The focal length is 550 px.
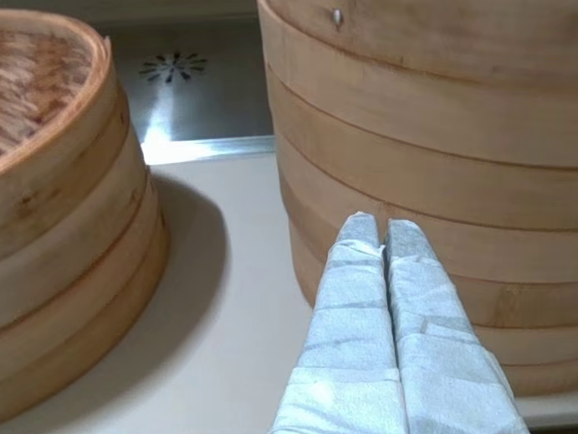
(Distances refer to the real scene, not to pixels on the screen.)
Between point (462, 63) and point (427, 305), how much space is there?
0.117m

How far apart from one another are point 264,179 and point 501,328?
0.860 feet

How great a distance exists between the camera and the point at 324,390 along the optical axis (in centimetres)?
8.1

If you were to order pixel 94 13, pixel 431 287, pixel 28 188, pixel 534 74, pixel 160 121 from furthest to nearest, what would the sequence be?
pixel 94 13 > pixel 160 121 > pixel 28 188 > pixel 534 74 > pixel 431 287

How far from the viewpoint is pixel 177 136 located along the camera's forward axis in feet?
1.812

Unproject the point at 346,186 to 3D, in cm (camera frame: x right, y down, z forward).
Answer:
(2.7, -1.4, 25.3)

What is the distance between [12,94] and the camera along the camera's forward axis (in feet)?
1.071

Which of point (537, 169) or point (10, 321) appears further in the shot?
point (10, 321)

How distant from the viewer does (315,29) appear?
21.9 cm

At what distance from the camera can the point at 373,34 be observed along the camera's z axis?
0.654ft

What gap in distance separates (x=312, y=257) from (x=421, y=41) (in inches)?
6.07

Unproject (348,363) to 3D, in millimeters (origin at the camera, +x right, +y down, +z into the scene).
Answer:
(10, 24, 86)

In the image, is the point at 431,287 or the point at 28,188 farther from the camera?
the point at 28,188

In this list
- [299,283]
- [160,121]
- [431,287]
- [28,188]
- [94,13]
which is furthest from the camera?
[94,13]

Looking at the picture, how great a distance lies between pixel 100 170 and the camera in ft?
1.040

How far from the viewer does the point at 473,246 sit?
0.232m

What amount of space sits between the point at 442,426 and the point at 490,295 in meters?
0.189

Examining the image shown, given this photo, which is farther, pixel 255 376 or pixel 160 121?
pixel 160 121

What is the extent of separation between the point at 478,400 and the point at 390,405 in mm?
13

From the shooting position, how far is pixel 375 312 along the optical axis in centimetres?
9.9

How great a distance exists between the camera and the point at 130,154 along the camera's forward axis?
0.355m

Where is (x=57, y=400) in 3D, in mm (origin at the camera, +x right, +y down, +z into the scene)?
(-135, 108, 322)

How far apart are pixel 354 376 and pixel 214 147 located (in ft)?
1.527
